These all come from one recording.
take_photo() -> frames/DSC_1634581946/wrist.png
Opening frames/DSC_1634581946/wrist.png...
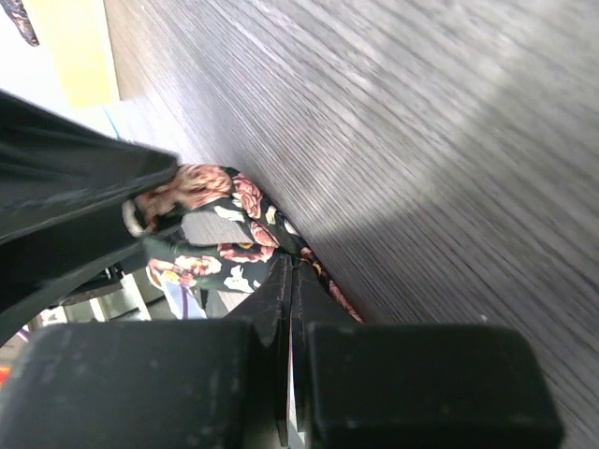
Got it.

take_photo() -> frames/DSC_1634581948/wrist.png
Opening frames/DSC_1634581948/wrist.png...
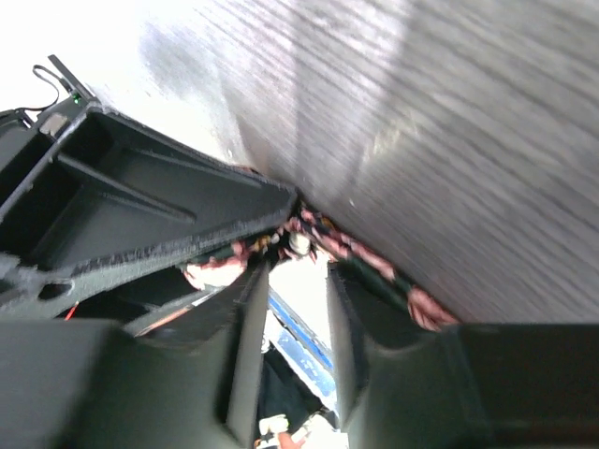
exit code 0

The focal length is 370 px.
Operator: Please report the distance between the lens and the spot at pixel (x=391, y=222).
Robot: 3.9 inches
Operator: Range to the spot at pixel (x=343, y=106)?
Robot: 3.3 inches
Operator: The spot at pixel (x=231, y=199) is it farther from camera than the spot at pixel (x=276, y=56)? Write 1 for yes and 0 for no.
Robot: 1
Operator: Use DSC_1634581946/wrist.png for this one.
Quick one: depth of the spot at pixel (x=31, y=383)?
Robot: 1.2 inches
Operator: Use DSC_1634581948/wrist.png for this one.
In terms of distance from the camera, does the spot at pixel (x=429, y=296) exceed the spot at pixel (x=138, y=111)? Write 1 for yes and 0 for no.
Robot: 0
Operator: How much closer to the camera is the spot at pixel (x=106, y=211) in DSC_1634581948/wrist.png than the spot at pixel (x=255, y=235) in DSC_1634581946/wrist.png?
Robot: 1.0 inches
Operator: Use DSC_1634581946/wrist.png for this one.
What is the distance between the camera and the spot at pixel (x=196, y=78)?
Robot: 7.3 inches
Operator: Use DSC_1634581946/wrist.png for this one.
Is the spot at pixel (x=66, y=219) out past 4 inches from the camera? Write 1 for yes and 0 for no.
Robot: 1
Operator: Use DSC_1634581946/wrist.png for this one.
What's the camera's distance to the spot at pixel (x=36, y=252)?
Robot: 6.4 inches
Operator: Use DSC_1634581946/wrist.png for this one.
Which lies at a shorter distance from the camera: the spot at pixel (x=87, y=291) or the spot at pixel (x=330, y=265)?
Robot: the spot at pixel (x=330, y=265)
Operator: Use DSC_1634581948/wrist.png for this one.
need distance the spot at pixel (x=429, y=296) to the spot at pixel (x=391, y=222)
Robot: 1.1 inches
